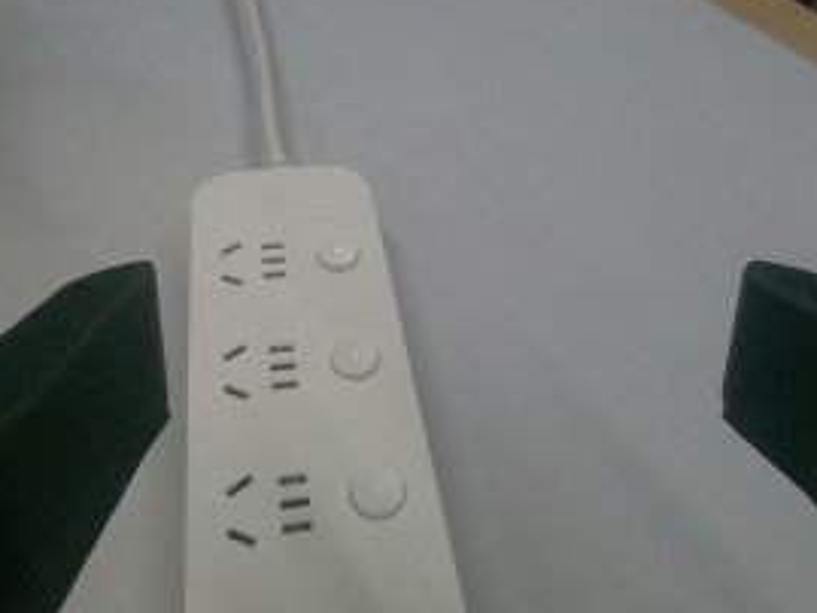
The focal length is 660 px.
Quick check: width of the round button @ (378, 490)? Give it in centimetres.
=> 1.5
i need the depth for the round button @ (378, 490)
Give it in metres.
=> 0.177
